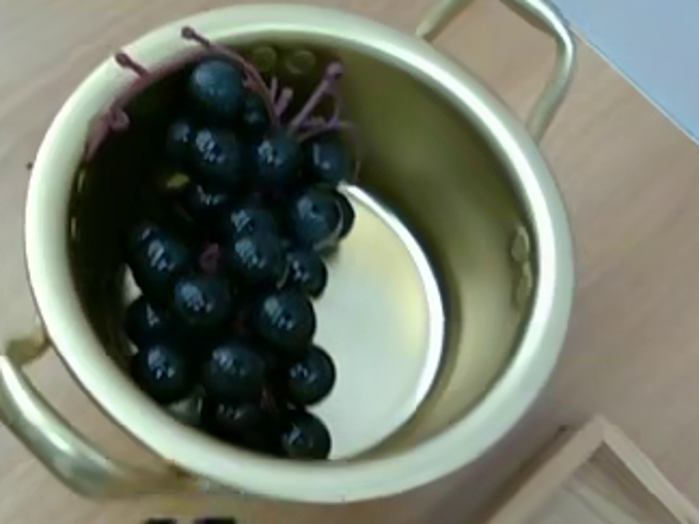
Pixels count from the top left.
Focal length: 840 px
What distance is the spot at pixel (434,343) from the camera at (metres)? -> Maybe 0.309 metres.
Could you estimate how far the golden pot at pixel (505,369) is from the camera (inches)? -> It's 9.7 inches away.
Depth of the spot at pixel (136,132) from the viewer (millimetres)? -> 263 millimetres.
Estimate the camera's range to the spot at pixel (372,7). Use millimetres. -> It's 388 millimetres away.
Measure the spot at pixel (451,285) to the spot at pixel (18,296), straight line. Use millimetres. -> Close to 158 millimetres.
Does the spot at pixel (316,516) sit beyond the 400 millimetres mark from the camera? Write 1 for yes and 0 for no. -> 0
